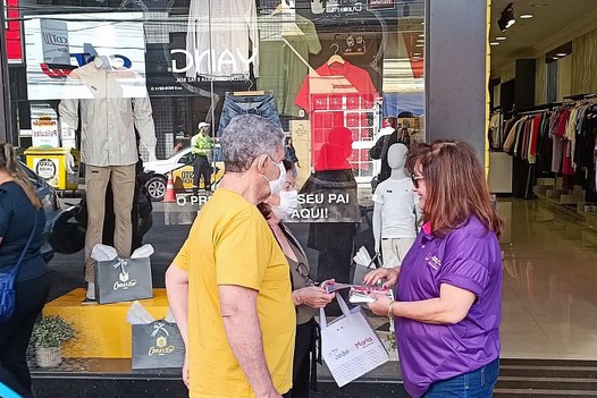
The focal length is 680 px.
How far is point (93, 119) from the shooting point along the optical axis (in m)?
4.79

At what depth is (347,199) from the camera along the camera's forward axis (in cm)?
453

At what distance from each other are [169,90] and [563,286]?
3.81 m

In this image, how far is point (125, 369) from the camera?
4.02 metres

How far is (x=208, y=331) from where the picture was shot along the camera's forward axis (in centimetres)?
189

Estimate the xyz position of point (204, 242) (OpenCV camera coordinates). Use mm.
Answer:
(-252, 116, 1842)

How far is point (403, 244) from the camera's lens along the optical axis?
4.11 m

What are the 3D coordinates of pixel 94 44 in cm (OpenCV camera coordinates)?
(-145, -110, 491)

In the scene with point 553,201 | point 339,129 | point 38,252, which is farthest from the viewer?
point 553,201

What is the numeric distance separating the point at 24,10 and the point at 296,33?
1809 millimetres

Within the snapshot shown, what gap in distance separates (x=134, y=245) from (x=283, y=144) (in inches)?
118

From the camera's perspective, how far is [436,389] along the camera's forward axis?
81.6 inches

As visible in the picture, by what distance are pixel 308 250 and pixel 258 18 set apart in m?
1.67

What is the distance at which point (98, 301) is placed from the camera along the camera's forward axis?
4.31m

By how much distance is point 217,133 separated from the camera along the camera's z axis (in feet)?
15.8

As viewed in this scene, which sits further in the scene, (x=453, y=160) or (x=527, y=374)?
(x=527, y=374)

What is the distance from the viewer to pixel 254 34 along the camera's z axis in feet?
15.9

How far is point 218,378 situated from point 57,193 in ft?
10.9

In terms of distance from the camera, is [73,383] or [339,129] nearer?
[73,383]

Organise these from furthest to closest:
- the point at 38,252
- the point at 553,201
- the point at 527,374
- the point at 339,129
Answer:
1. the point at 553,201
2. the point at 339,129
3. the point at 527,374
4. the point at 38,252

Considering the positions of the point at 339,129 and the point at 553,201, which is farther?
the point at 553,201

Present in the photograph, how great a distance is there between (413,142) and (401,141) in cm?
20

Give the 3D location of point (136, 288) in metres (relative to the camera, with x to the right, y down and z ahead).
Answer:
(-1.03, 0.57, 4.36)
